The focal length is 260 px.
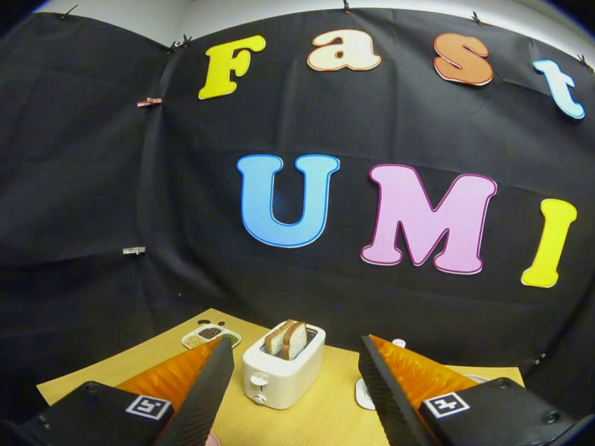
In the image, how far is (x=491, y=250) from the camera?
55.4 centimetres

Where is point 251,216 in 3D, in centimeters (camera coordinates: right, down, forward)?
(-14.8, -2.6, 83.5)

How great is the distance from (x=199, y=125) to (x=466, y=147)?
0.88m

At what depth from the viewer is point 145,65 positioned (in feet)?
2.90

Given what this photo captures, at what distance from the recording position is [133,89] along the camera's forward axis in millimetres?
874

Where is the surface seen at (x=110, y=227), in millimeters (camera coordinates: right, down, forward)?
(-763, 7, 889)

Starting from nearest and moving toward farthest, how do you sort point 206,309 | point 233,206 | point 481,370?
point 481,370
point 233,206
point 206,309

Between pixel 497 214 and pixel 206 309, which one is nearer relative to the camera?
pixel 497 214

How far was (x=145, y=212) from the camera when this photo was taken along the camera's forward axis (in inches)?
40.29

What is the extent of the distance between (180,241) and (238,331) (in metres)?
0.48

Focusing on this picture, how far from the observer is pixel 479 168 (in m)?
0.54

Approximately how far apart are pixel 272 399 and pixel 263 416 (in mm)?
62

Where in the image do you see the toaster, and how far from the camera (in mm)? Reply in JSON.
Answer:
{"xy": [283, 373], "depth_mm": 415}

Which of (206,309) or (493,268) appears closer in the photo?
(493,268)

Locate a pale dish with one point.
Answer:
(364,394)

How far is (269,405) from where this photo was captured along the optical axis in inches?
17.24

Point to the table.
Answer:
(293, 445)

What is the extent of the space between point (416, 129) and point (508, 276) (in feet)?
1.69

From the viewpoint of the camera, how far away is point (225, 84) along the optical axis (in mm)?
807

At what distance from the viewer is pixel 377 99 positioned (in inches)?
24.54
